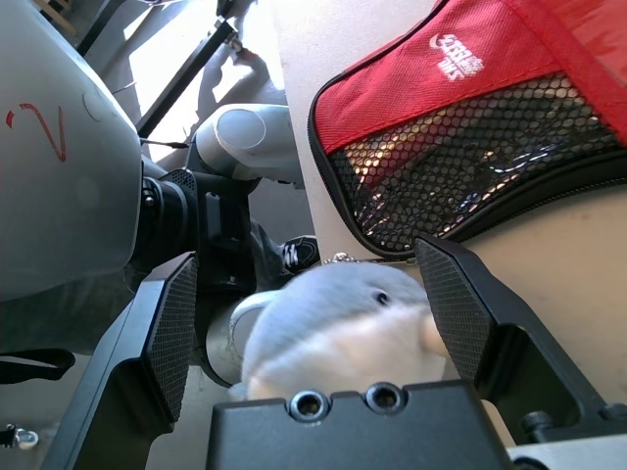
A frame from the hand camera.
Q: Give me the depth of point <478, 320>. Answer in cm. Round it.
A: approximately 8 centimeters
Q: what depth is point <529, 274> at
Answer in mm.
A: approximately 183 millimeters
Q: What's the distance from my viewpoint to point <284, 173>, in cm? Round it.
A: approximately 47 centimeters
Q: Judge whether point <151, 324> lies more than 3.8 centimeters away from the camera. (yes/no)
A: yes
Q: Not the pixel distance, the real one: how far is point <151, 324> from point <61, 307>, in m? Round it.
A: approximately 0.52 meters
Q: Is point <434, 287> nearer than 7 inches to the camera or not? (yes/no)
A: yes
